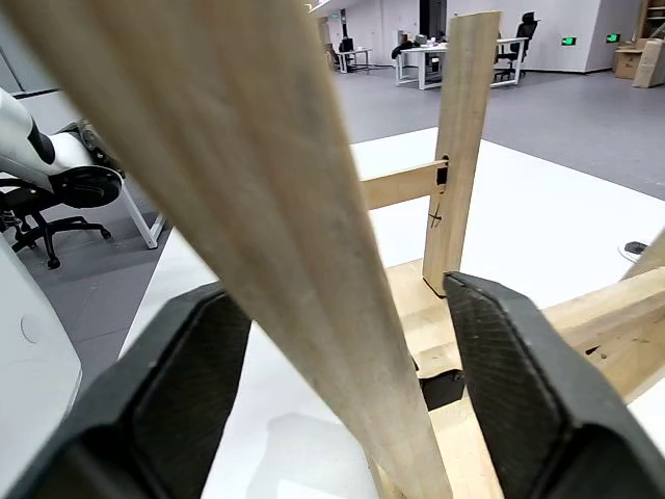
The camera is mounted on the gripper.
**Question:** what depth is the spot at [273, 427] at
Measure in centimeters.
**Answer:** 24.2 cm

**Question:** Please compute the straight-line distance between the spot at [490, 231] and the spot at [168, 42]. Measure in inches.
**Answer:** 17.4 in

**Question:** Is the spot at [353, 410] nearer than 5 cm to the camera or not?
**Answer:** no

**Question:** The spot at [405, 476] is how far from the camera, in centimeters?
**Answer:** 11.8 cm

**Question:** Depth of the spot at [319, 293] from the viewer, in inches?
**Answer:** 2.4 in

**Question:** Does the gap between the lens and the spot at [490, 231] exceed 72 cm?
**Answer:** no

